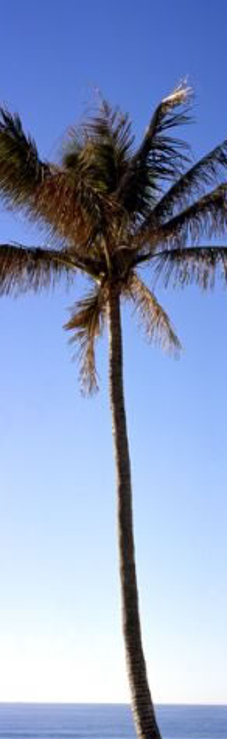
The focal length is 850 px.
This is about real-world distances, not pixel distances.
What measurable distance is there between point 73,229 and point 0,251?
3.67 feet

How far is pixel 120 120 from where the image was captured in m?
6.02

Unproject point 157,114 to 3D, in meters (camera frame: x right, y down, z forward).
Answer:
(0.32, -1.81, 6.47)

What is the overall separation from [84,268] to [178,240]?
1318 millimetres

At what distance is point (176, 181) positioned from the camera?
962cm

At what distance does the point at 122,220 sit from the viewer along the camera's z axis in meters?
8.87

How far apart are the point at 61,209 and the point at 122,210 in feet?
5.36

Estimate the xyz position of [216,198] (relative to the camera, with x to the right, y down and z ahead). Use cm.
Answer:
(113, -184, 967)

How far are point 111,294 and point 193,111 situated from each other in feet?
13.7

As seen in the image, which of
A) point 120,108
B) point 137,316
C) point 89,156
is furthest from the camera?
point 137,316

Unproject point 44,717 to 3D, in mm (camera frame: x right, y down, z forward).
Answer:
(-379, 1885, 4439)

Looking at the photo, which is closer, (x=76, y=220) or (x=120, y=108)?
(x=120, y=108)

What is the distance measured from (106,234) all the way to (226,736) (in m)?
4.96

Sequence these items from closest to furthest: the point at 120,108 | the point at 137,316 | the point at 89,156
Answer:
the point at 120,108 < the point at 89,156 < the point at 137,316

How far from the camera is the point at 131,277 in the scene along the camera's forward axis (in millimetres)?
9235

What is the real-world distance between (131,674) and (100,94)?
7240mm

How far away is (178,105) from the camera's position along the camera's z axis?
213 inches

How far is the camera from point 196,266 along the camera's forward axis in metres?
7.94

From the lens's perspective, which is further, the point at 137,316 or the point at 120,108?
the point at 137,316

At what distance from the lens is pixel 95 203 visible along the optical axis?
26.1ft

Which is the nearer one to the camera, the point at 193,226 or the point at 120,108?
the point at 120,108

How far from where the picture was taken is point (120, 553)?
985cm

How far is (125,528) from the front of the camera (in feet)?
32.6
